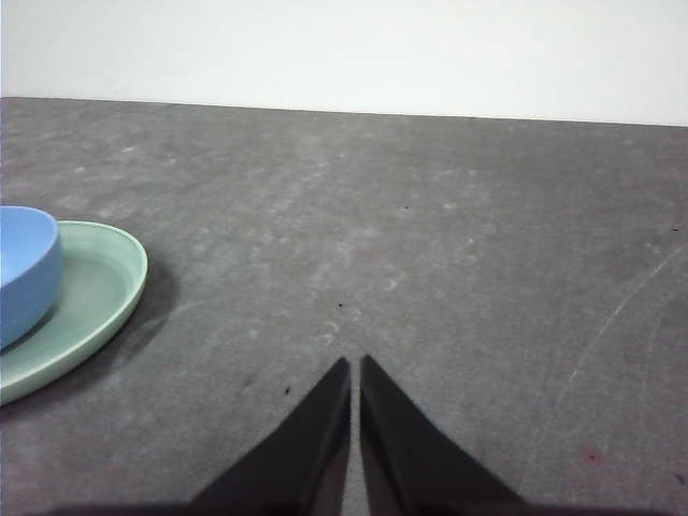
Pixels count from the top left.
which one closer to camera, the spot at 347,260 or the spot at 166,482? the spot at 166,482
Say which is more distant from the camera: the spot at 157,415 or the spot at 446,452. the spot at 157,415
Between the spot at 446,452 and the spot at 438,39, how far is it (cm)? 66.4 cm
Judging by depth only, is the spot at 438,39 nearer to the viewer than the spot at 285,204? no
